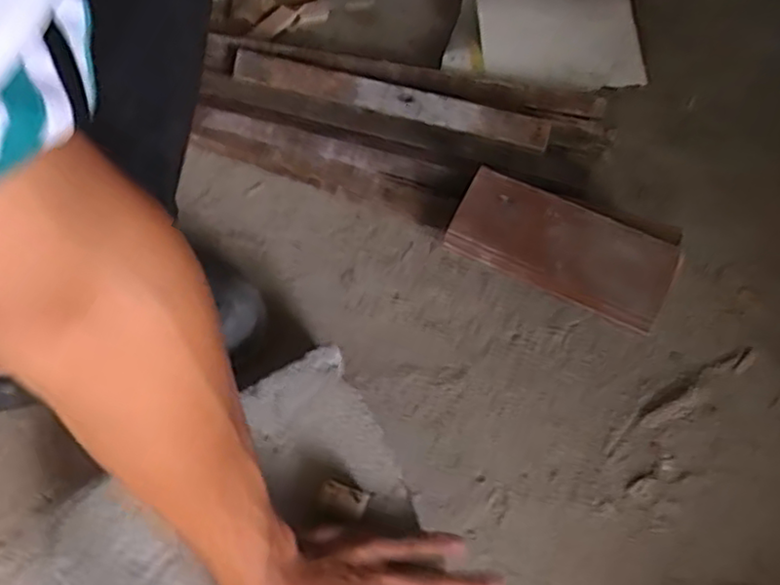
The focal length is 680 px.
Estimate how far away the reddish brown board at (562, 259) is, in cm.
62.7
